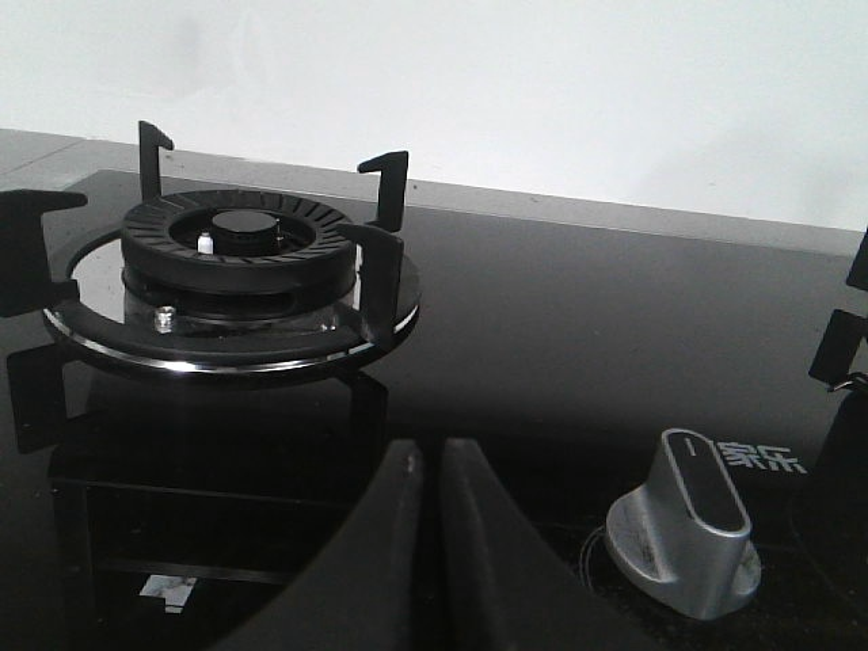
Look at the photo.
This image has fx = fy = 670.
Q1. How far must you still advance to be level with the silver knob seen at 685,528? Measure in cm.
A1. 4.9

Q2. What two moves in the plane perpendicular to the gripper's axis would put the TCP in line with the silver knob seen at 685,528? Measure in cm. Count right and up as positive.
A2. [+6.8, -4.9]

